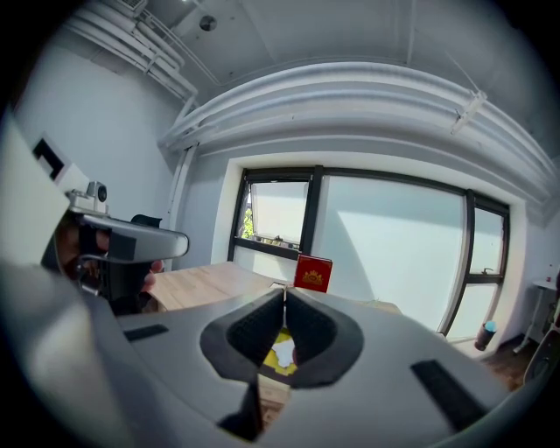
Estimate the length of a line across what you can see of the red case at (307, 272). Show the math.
Real span ≈ 16.9 cm
Opposite edges: (295, 270), (329, 276)
Span in pixels = √((329 − 295)² + (276 − 270)²) = 35 px
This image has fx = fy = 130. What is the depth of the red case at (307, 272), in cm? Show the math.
Depth = focal length × real span ÷ span in pixels = 130 × 16.9 ÷ 35 = 62.8 cm
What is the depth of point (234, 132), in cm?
115.4
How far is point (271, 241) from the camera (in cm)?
154.8
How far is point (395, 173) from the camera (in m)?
0.958
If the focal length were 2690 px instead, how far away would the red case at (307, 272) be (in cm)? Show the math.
Depth = focal length × real span ÷ span in pixels = 2690 × 16.9 ÷ 35 = 1298.9 cm
